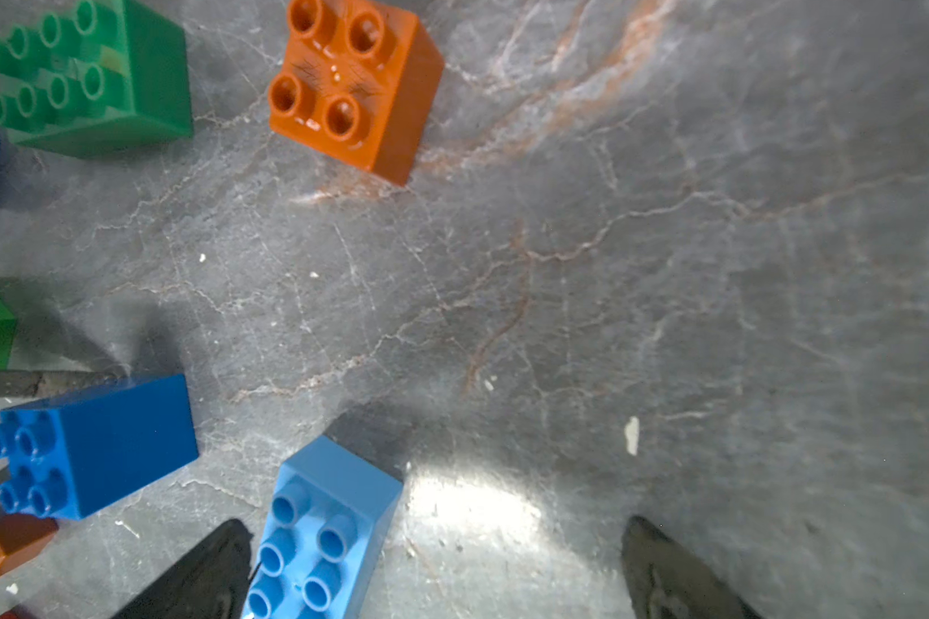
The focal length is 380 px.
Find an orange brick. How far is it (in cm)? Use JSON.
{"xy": [352, 92], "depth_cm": 8.8}
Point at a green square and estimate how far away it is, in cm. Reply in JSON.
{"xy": [92, 73], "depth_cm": 10.9}
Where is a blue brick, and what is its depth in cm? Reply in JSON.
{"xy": [88, 444], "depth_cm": 11.2}
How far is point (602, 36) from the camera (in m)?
0.086
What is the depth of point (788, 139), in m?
0.077
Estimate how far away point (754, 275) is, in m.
0.082
